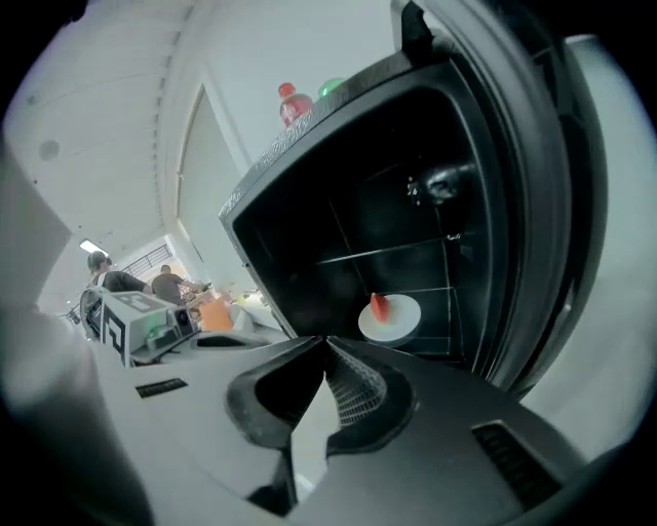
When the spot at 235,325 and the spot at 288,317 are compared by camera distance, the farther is the spot at 235,325.
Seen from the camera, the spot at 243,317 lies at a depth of 1.69 meters.
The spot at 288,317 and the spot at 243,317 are 1.79 meters apart.
